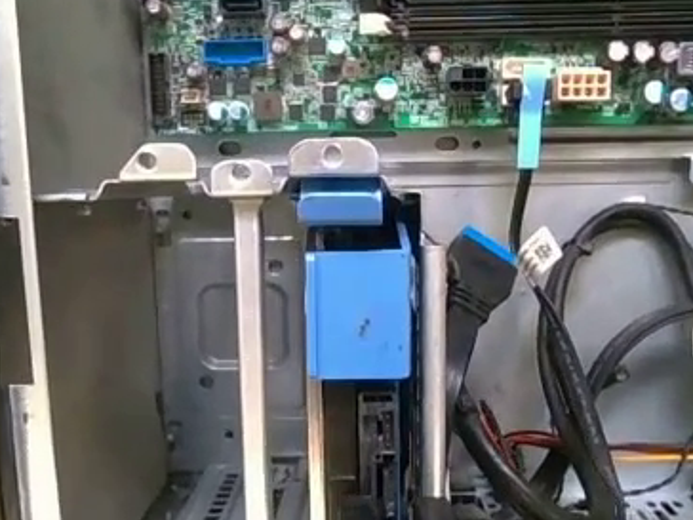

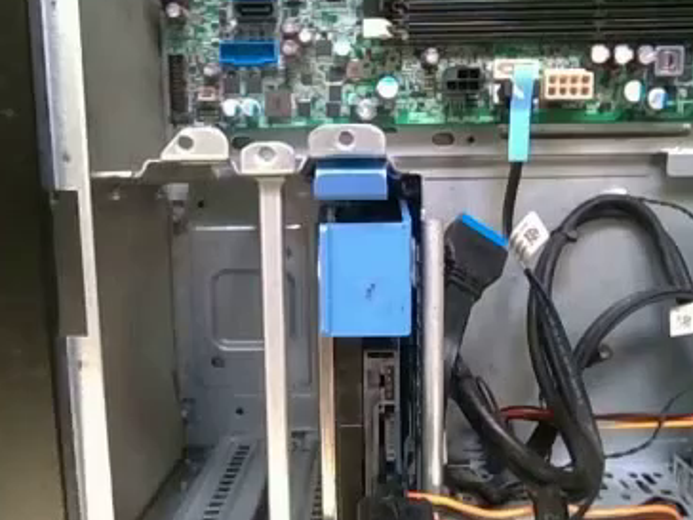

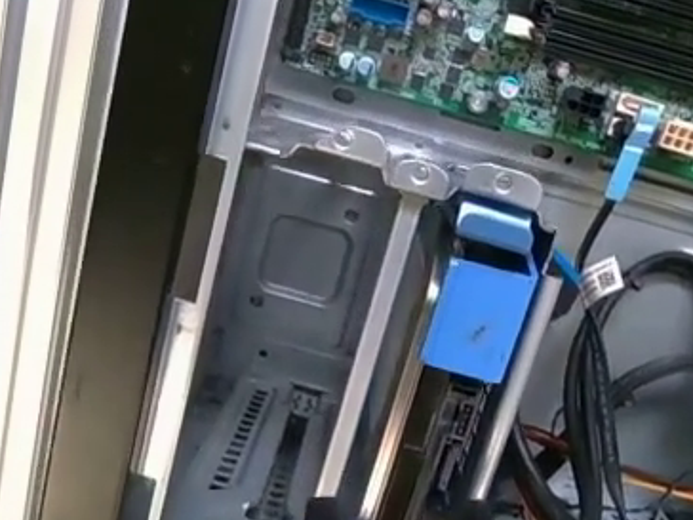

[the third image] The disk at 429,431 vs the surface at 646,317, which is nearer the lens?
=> Closer: the disk at 429,431
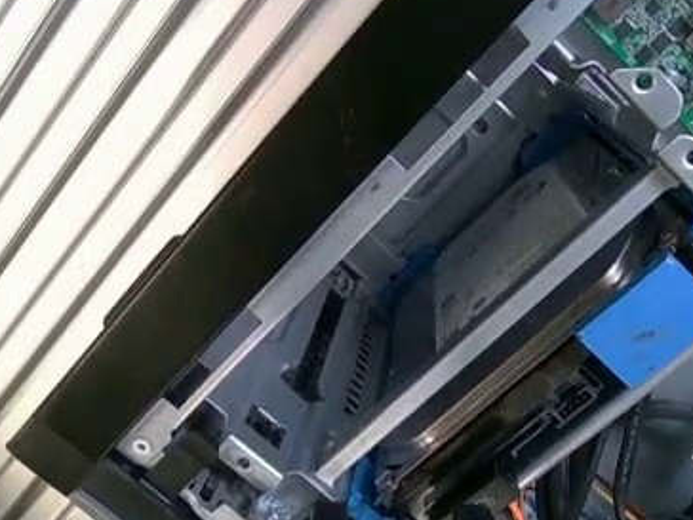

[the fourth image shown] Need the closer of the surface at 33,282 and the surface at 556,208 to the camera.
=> Should be the surface at 556,208.
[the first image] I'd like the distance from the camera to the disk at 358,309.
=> It's roughly 0.151m from the lens.
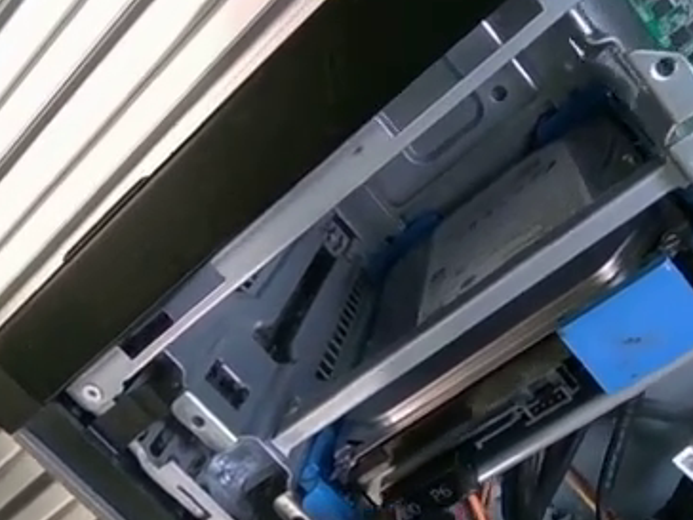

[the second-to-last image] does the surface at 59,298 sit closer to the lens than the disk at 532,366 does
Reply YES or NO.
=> NO.
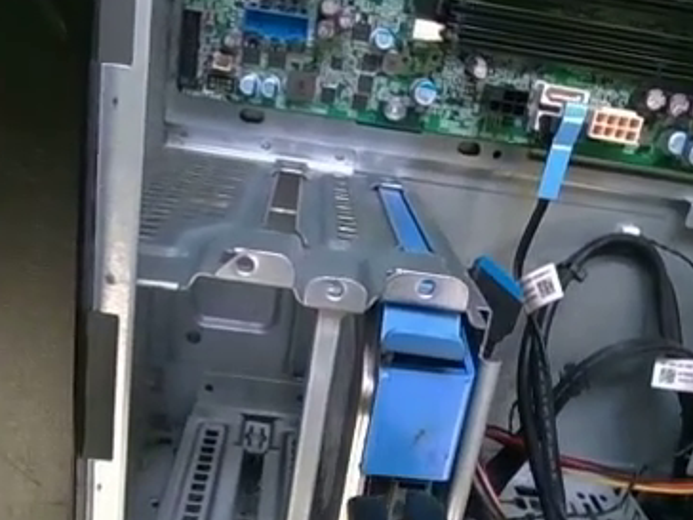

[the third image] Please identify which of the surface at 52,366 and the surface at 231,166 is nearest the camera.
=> Pretty sure it's the surface at 231,166.
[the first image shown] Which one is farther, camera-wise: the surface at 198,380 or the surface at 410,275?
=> The surface at 198,380, by depth.
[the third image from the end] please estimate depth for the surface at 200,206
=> Maybe 0.340m.
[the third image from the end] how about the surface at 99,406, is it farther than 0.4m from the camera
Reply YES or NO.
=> NO.
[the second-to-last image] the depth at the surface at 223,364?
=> About 0.195m.
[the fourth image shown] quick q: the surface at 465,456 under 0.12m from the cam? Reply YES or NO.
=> NO.
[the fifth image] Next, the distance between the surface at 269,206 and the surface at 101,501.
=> I get 0.088m.
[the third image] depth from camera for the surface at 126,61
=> Estimated at 0.152m.
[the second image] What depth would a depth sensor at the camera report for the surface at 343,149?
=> It's roughly 0.173m from the lens.
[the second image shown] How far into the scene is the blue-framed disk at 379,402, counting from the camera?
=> Roughly 0.185m.
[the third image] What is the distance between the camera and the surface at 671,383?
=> Close to 0.337m.
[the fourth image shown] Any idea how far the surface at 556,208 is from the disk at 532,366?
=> I get 0.071m.
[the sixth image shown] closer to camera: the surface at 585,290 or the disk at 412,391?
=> The disk at 412,391 is closest.
